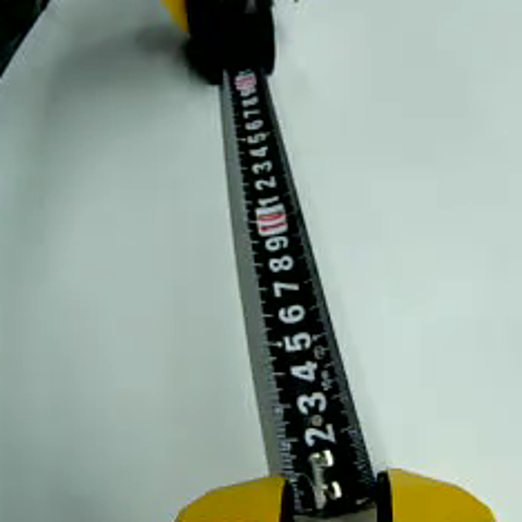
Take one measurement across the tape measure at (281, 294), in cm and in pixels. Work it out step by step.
Actual span ≈ 2.7 cm
Edge pixels: (245, 305), (320, 284)
Span in the image = √((320 − 245)² + (305 − 284)²) = 78 px
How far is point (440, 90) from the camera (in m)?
0.239
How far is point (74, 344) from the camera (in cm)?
15.7
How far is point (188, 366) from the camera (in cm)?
15.2
